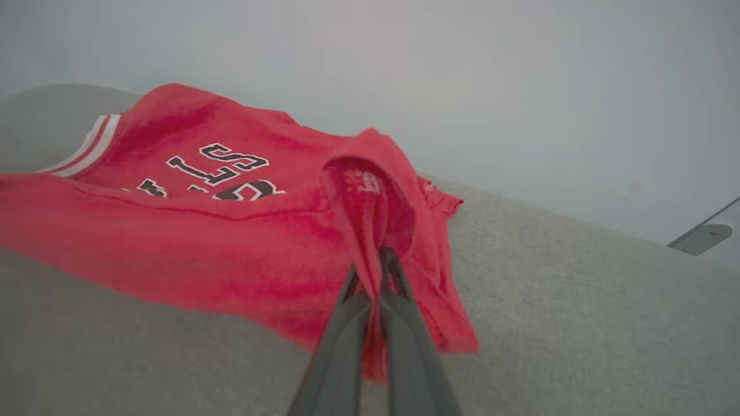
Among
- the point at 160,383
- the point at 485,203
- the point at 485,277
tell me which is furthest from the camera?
the point at 485,203

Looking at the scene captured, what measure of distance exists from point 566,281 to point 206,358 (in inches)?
11.07

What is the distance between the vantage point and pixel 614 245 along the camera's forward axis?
27.6 cm

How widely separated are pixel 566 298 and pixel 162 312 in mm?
309

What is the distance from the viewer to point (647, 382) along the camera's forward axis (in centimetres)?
19.2

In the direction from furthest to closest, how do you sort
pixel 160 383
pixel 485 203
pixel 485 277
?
pixel 485 203 > pixel 485 277 > pixel 160 383

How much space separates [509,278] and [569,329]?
5.4 cm

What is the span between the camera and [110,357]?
0.181m

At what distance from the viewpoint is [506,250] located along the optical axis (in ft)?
0.842

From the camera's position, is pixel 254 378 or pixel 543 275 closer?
pixel 254 378

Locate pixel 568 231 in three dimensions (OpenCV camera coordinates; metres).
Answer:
(0.199, 0.023, 0.282)

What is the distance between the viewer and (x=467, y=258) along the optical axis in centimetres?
24.6

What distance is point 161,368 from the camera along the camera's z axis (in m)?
0.178

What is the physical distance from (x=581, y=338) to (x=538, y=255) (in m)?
0.073

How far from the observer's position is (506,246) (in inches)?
10.22

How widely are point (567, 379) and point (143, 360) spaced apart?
0.926 ft

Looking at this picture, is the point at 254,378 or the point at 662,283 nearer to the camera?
the point at 254,378

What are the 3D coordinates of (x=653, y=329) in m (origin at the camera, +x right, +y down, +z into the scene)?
(0.227, 0.097, 0.218)

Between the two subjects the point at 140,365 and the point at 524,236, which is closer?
the point at 140,365

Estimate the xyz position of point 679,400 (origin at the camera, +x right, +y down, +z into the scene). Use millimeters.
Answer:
(218, 134, 185)

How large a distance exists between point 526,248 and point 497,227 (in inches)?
1.20

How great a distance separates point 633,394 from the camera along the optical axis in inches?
7.33

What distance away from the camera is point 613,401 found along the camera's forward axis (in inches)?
7.19
